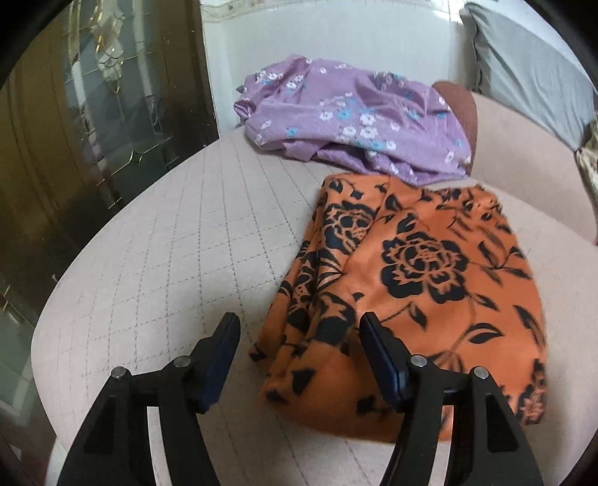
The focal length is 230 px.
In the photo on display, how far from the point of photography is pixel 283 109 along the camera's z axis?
34.4 centimetres

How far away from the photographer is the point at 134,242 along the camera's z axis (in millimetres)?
235

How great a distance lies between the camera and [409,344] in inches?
4.05

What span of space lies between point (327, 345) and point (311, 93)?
0.51 m

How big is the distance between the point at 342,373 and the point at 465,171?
47.3 centimetres

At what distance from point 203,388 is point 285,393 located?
0.114 feet

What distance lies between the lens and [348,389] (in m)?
0.08

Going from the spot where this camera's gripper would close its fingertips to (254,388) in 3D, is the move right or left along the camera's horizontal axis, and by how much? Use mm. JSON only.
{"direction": "left", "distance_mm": 27}

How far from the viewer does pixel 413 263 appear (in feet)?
0.46

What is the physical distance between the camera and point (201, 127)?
2.676 feet

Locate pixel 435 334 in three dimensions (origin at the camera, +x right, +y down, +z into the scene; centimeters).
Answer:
(7.5, 4.3, 10.4)

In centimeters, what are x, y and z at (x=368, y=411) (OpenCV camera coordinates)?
(3.0, 6.7, 7.8)

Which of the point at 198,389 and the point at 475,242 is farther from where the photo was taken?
the point at 475,242

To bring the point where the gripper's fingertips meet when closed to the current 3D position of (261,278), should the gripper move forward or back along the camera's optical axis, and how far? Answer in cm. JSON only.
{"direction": "forward", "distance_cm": 6.2}

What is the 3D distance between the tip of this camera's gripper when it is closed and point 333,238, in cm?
5.5

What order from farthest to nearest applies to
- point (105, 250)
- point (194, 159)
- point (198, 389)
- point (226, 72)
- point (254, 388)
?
point (226, 72) → point (194, 159) → point (105, 250) → point (254, 388) → point (198, 389)

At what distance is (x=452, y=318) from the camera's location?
0.357 ft

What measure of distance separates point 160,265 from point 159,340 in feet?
0.29

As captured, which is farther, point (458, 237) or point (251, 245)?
point (251, 245)

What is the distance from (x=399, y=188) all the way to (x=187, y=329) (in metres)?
0.23

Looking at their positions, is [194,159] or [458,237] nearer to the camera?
[458,237]

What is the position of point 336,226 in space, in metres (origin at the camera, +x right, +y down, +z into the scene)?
(0.026, -0.020, 0.155)

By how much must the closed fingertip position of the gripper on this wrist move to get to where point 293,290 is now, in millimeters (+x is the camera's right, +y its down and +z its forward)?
(-2, -12, 17)

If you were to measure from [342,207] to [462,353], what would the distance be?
0.13m

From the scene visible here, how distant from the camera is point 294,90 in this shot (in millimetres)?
472

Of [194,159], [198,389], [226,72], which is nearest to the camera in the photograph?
[198,389]

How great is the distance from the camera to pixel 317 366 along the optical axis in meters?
0.09
